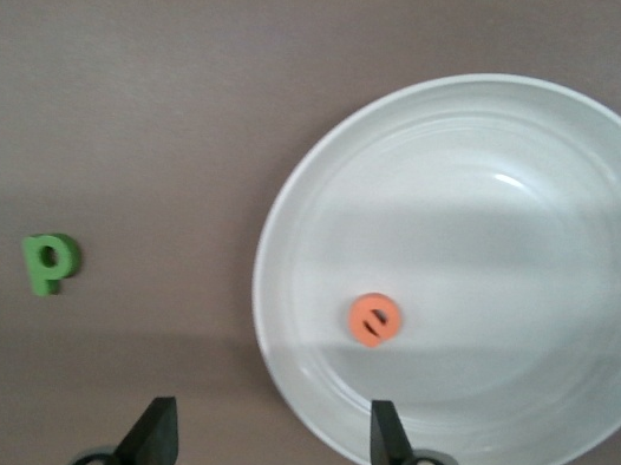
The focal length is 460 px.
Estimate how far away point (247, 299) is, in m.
0.242
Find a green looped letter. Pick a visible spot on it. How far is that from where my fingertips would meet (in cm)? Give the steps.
Where the fingertips would meet: at (276, 420), depth ≈ 16.4 cm
Green looped letter: at (52, 255), depth ≈ 24.2 cm
Forward = object depth − fingertip depth = 24.2 − 16.4 = 7.8 cm
Right of the fingertips ≈ -12.5 cm
Down from the fingertips ≈ -5.9 cm
Distance = √(forward² + right² + down²) = √(7.8² + (-12.5)² + (-5.9)²) = 15.9 cm
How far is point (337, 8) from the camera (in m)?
0.209
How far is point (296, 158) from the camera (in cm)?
22.5
